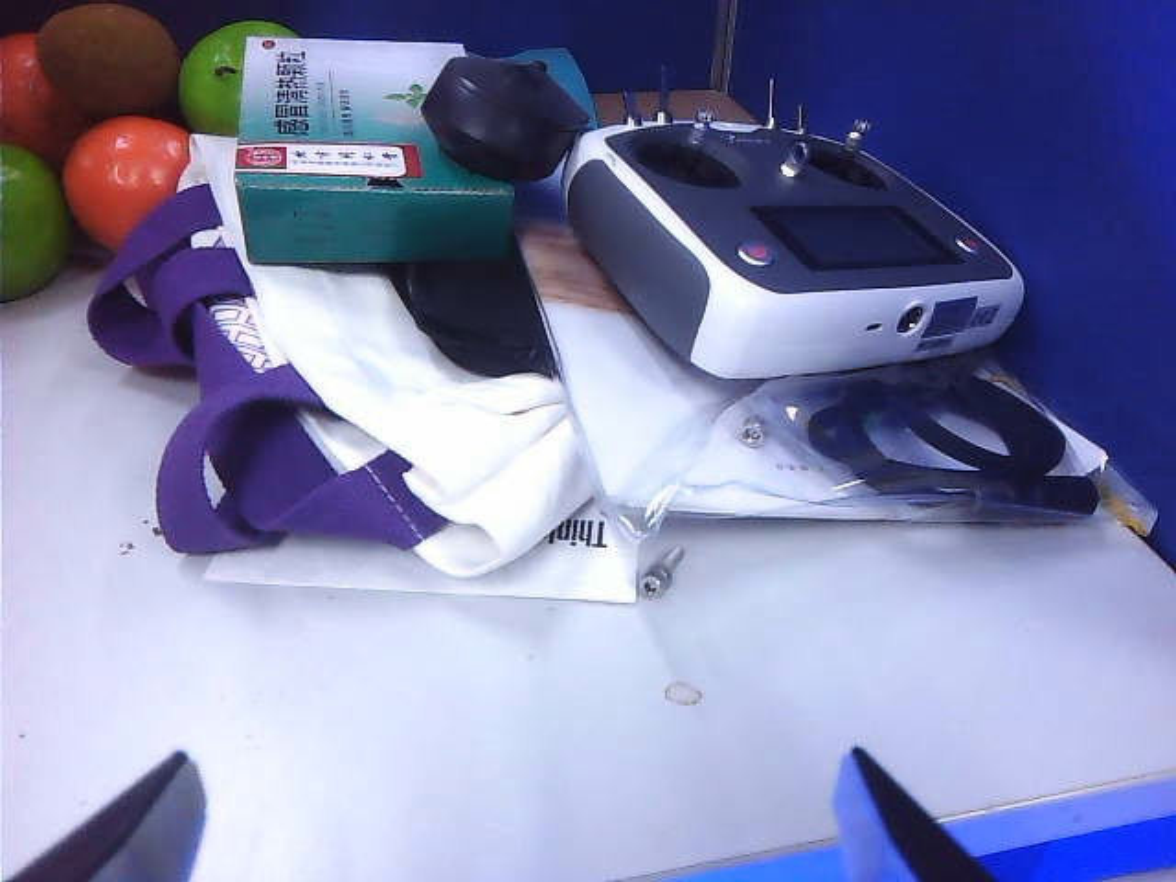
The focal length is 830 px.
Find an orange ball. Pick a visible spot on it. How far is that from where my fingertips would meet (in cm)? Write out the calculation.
Where the fingertips would meet: at (520, 763), depth: about 9.6 cm
Orange ball: at (124, 166), depth: about 42.6 cm
Forward = object depth - fingertip depth = 42.6 - 9.6 = 33.0 cm
Right of the fingertips: about -23.2 cm
Down from the fingertips: about -17.5 cm
Total distance = sqrt(forward^2 + right^2 + down^2) = sqrt(33.0^2 + (-23.2)^2 + (-17.5)^2) = 44.0 cm
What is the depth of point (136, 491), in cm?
32.4
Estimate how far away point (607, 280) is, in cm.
36.3
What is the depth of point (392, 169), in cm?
34.0
